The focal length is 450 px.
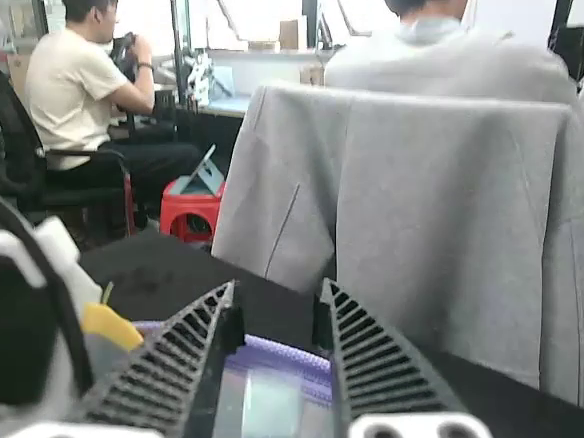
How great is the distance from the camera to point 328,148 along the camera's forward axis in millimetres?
678

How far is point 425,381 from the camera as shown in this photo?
0.297 feet

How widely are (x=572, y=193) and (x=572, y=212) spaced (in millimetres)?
22

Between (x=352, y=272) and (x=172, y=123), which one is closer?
(x=352, y=272)

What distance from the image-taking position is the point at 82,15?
5.991 ft

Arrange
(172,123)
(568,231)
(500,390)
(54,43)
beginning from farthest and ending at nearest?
(172,123), (54,43), (568,231), (500,390)

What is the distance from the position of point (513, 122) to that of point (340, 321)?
20.19 inches

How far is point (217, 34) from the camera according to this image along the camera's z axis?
3.055 meters

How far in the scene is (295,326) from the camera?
1.610ft

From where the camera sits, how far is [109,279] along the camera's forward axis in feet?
1.934

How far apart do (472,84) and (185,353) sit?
61.8 cm

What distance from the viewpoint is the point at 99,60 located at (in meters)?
1.844

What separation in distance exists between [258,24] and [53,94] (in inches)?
60.00

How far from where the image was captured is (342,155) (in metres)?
0.667

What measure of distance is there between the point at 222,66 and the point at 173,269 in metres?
2.576

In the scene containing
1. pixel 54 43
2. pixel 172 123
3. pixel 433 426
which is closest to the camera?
pixel 433 426

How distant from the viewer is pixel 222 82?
2938mm

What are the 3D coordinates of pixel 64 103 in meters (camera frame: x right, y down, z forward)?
(-0.934, -0.474, 1.850)

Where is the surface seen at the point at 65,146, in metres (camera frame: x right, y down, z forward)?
(-0.966, -0.309, 1.922)

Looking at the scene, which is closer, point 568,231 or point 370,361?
point 370,361

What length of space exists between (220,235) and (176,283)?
0.191m

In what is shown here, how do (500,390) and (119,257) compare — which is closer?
(500,390)

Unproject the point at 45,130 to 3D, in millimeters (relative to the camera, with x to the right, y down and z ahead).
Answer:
(-1036, -372, 1892)
